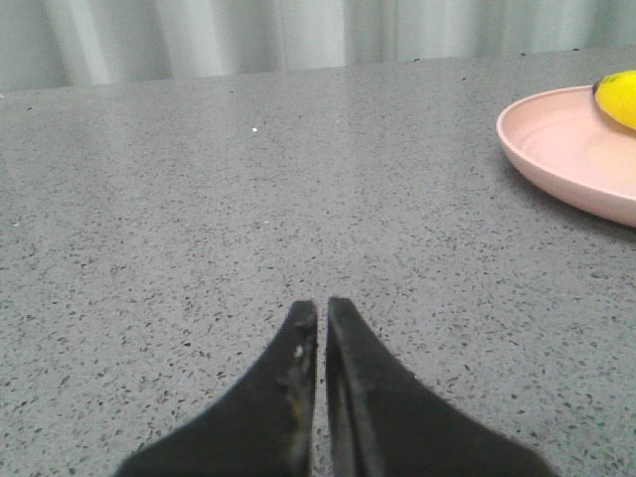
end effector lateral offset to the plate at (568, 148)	right 176 mm
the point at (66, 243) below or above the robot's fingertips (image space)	above
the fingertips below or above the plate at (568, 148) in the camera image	below
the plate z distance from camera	340 mm
